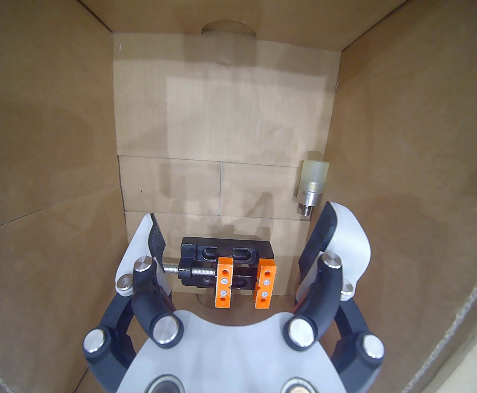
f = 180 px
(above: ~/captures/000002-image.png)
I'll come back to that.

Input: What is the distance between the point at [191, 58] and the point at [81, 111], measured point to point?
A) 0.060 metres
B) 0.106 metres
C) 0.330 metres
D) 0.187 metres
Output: B
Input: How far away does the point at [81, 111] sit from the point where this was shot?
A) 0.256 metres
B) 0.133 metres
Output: B
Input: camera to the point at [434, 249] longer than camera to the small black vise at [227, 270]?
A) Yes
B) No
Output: B
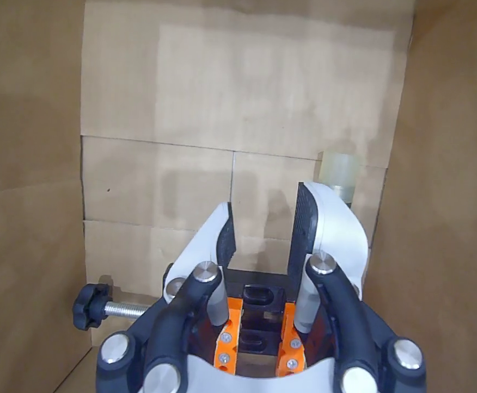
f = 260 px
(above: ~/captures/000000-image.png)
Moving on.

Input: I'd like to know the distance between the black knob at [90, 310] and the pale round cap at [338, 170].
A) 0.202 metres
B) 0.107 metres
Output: A
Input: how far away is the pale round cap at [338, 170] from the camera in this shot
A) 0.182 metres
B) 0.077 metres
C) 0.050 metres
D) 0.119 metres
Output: A
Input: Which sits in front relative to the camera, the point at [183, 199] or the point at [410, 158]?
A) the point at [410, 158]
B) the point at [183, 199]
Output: A
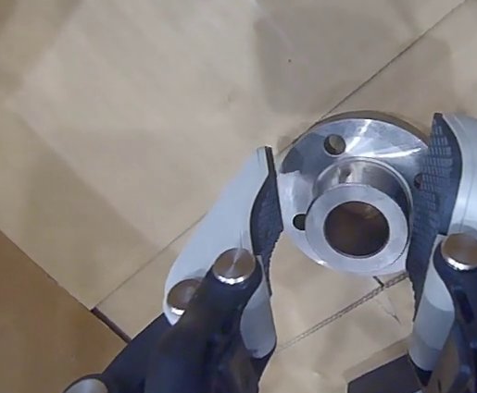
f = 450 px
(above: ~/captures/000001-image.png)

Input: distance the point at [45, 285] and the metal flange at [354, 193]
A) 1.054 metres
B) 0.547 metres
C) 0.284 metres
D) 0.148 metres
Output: D
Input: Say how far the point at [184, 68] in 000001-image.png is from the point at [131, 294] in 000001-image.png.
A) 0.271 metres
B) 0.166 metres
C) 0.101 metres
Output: C
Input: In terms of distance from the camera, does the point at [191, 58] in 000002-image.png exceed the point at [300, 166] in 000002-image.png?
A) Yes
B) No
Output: B
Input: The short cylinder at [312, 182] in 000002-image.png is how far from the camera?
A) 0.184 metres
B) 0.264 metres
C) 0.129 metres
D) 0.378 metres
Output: A
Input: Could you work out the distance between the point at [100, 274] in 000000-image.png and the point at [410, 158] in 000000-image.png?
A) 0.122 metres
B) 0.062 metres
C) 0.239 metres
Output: C
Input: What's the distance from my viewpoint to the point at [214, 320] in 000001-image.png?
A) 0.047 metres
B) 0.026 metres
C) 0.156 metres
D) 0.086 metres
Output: D
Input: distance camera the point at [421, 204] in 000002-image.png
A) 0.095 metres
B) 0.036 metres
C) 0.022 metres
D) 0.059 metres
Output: A
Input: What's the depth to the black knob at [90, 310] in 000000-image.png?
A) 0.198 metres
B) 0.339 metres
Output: A
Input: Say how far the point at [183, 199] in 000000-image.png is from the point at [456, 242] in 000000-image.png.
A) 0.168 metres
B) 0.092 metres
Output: A
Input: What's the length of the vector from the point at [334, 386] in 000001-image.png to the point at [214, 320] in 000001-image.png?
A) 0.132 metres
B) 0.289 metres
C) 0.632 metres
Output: A
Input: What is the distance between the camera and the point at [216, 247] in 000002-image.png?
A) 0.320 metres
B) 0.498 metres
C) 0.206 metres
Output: C
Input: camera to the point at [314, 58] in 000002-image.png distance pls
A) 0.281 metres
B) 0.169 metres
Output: B
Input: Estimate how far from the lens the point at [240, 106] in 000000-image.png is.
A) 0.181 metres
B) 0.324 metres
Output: A
